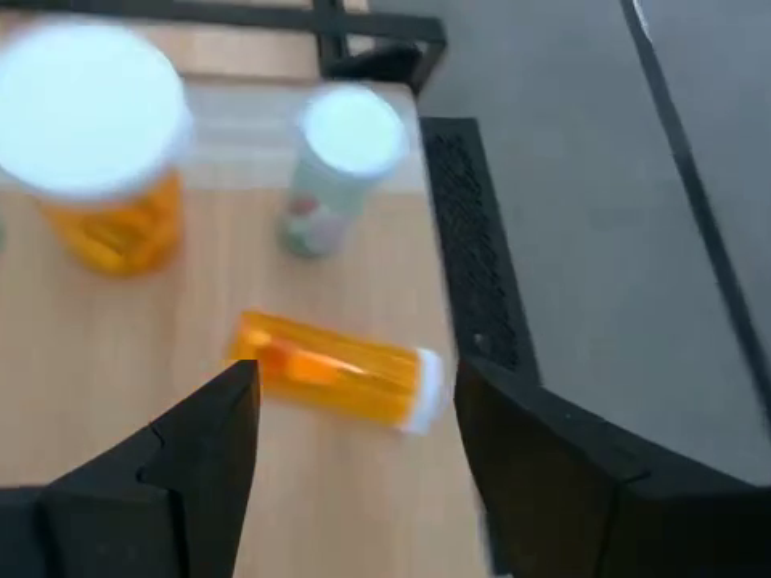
The small orange bottle at column 334, row 368 is the target. Which way does the big orange bottle at column 95, row 153 have to move in the image to reach it, right or left?
right
Would getting the small orange bottle at column 334, row 368 to the big orange bottle at column 95, row 153 involve moving it closer to the camera or farther from the camera?
closer
Picture-wise, does getting the big orange bottle at column 95, row 153 to the small orange bottle at column 334, row 368 require moving it down or up?
down
